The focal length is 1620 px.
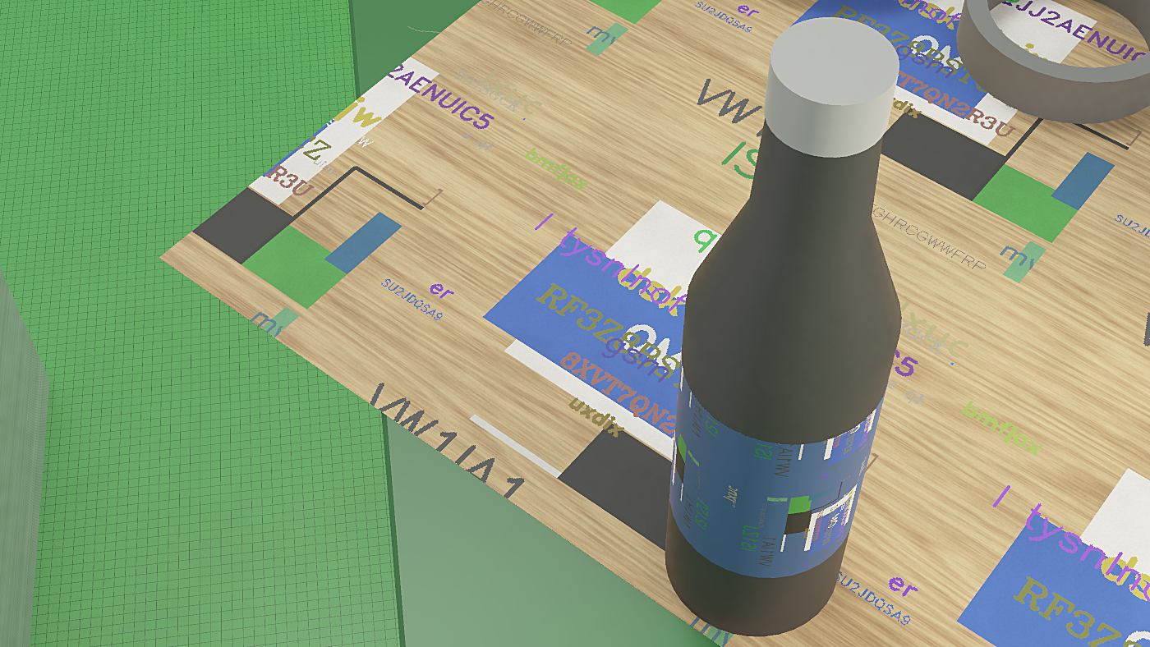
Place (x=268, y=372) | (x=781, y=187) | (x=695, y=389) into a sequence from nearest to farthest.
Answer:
(x=781, y=187)
(x=695, y=389)
(x=268, y=372)

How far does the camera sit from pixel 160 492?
4.211 feet

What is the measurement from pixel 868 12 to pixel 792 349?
35.0cm

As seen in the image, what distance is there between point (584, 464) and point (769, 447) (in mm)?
141

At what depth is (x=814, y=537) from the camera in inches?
19.49

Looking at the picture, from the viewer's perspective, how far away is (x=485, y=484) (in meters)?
0.579

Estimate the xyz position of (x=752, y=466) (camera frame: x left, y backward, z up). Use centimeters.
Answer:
(-5.1, -46.3, -4.1)

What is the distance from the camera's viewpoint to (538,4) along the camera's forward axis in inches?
29.04

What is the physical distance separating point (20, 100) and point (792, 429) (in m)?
1.284

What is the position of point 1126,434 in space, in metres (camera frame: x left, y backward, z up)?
(-0.201, -0.591, -0.041)

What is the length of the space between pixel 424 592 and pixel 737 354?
0.174 meters

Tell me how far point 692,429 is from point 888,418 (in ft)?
0.484

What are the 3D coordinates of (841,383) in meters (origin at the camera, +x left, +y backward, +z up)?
(-0.071, -0.433, -0.016)

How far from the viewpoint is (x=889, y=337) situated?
0.438m

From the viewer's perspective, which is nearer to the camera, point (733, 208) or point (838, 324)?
point (838, 324)

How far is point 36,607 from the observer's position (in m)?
1.221

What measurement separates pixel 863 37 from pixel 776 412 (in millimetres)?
109

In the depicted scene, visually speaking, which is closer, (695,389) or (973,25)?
(695,389)

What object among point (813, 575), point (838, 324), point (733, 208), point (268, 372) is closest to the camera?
point (838, 324)

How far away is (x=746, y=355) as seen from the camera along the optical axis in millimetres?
431

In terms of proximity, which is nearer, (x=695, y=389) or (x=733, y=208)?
(x=695, y=389)

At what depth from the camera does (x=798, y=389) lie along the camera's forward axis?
1.416 feet

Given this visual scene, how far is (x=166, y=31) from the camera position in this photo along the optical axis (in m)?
1.617
